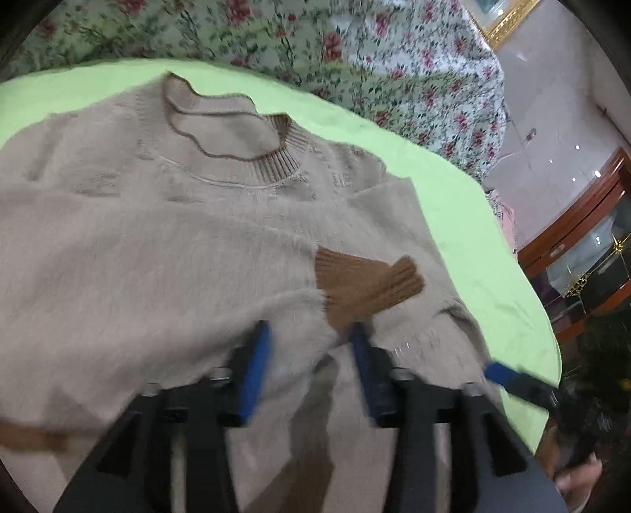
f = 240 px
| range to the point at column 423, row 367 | 18.9 cm |
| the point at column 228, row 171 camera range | 17.7 cm |
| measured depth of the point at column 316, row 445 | 12.2 cm |
